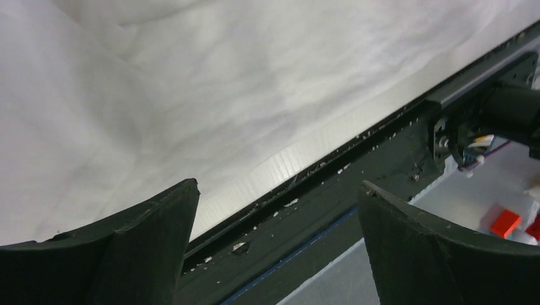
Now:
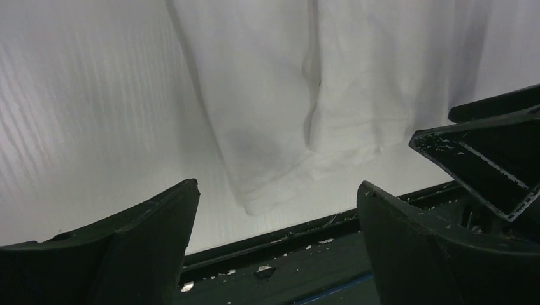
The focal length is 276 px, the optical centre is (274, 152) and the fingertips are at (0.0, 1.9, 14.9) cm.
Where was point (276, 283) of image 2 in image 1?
[256, 252]
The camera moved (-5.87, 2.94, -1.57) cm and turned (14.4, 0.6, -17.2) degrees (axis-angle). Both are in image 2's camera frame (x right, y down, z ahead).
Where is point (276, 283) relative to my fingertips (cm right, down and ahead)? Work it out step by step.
In image 1: (256, 252)
Lens distortion: small
Corrected for the turn = (256, 252) rotated by (-14.4, -0.6, 17.2) degrees = (207, 327)
Parallax in x = 207 − 276 = -69 px
Pixels from centre = 207 − 274 = -67 px
Depth = (focal length × move right − pixels from centre × move ahead) / parallax = (276 × (-5.87) − (-67) × (-1.57)) / (-69) = (-1620.12 − 105.19) / (-69) = -1725.31 / (-69) = 25.0 cm
Right of the camera ≈ 0.1 cm
Down from the camera ≈ 12.0 cm
Offset = (right, down, depth) − fingertips = (0.1, 12.0, 25.0) − (0.0, 1.9, 14.9) = (0.1, 10.1, 10.1) cm
Between the fingers? no
